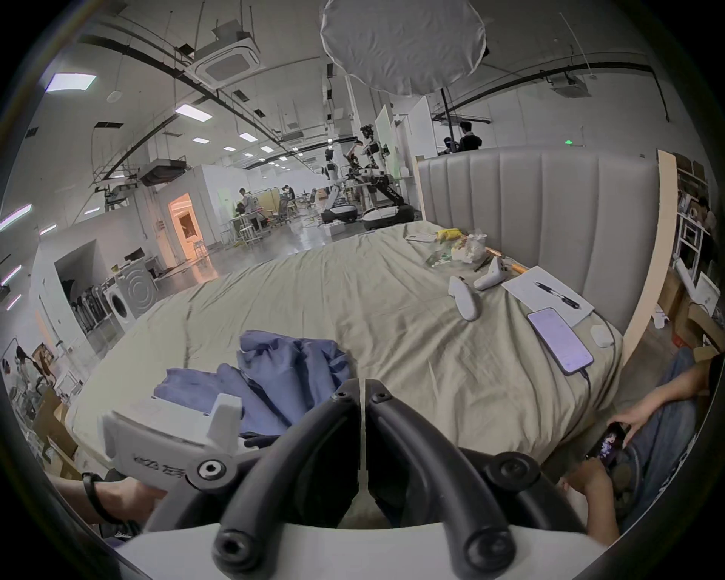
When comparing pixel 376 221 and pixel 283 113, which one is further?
pixel 283 113

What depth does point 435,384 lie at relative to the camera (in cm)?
30.2

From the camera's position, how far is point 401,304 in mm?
513

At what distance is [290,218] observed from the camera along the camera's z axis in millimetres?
6175

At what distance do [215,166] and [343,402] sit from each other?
8.221m

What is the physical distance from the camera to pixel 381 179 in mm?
2537

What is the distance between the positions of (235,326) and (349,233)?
2946 mm

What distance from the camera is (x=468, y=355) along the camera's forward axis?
1.092 ft

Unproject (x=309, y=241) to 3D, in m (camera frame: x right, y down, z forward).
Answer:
(-0.934, -0.851, 3.606)

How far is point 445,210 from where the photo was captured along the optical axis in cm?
90.4

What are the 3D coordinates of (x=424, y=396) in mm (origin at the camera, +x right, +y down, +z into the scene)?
(92, 160, 289)

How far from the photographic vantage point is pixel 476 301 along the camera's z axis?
45.5 centimetres

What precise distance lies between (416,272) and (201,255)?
284.88 inches

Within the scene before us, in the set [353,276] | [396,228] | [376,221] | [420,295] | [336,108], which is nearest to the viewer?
[420,295]

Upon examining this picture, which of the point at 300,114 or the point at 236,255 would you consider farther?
the point at 300,114

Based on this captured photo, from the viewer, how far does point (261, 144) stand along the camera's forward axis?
5.610 metres

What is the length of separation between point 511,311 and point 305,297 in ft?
1.825

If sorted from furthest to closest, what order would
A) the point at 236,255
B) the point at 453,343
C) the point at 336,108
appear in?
the point at 336,108, the point at 236,255, the point at 453,343

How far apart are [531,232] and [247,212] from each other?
645.6 centimetres

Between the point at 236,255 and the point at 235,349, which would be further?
the point at 236,255

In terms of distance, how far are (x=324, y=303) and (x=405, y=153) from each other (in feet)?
12.712

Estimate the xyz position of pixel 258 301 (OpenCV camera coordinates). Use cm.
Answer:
(-36.7, 3.8, 69.2)

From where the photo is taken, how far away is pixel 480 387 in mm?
274
